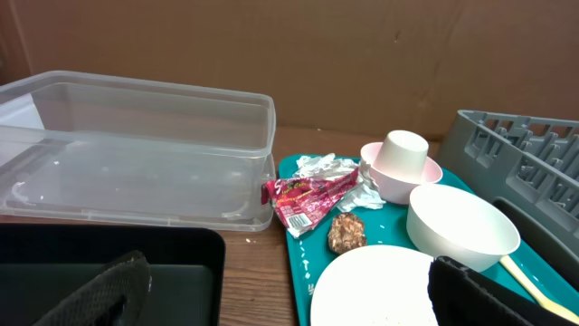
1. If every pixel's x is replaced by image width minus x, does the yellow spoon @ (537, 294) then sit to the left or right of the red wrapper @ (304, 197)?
left
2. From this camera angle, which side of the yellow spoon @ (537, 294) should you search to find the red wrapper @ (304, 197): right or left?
left
